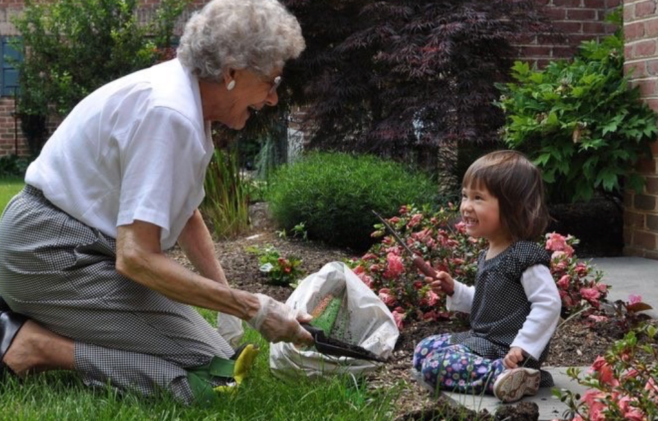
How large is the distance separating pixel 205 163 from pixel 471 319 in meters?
1.14

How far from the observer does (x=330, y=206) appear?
23.4ft

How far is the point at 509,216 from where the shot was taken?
3.68 meters

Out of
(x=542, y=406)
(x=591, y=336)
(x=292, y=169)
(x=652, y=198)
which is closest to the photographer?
(x=542, y=406)

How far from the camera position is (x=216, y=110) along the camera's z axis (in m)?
3.55

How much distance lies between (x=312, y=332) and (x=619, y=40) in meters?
4.51

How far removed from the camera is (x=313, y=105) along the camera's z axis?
352 inches

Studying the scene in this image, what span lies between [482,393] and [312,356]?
59cm

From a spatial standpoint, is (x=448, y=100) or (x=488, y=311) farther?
(x=448, y=100)

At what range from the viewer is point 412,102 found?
804 cm

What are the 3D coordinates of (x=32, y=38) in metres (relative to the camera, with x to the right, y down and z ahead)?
(-4.56, -2.64, 16.44)

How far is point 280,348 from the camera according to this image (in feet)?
12.1

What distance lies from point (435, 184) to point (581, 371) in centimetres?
405

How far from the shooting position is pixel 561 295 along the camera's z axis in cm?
455

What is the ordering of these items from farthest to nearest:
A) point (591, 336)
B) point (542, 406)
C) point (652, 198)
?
point (652, 198)
point (591, 336)
point (542, 406)

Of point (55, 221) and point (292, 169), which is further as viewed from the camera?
point (292, 169)

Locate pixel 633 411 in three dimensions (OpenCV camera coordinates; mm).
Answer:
(708, 466, 2488)

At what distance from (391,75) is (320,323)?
15.0 ft

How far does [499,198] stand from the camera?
367 centimetres

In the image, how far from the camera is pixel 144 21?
1677 centimetres

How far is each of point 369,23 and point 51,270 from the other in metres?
5.43

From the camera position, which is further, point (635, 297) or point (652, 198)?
point (652, 198)

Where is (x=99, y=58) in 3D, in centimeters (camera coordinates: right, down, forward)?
(-340, -224, 1582)
